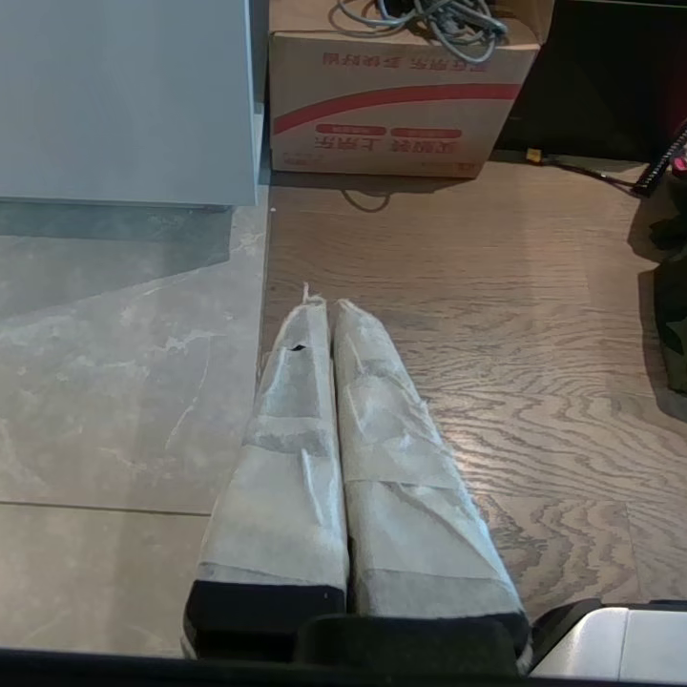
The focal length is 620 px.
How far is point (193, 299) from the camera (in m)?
0.832
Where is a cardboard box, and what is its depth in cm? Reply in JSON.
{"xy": [385, 108], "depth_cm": 78.6}
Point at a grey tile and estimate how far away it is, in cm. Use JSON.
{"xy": [21, 370], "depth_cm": 78.8}
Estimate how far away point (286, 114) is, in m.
0.812
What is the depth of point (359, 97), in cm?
77.7
